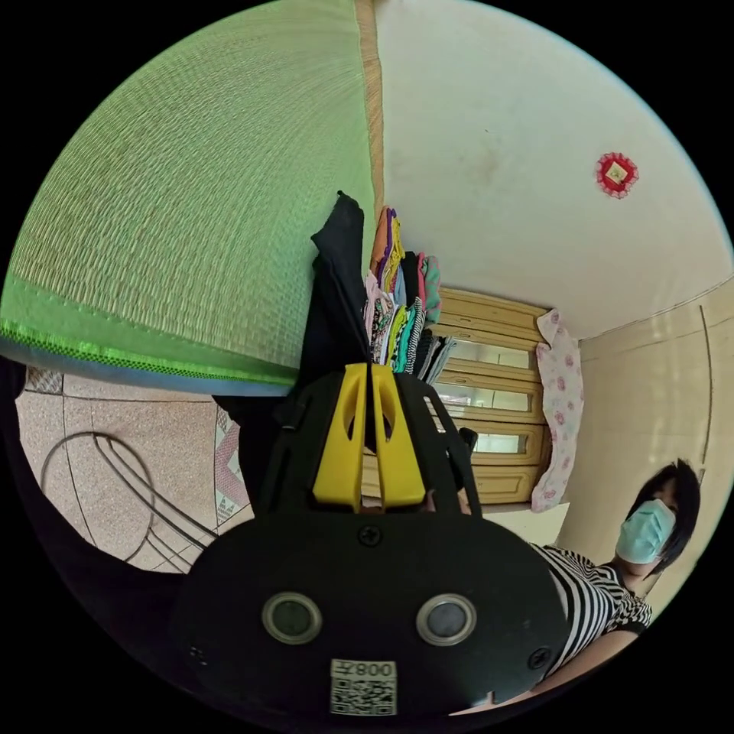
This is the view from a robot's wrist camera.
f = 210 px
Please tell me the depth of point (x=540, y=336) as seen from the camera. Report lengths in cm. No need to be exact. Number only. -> 163
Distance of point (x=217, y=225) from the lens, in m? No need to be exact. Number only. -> 0.11
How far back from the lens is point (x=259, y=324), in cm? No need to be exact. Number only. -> 19
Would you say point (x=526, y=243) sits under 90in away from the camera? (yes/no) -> yes
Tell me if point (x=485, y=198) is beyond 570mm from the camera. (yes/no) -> yes
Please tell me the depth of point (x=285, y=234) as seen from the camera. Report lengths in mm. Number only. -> 210
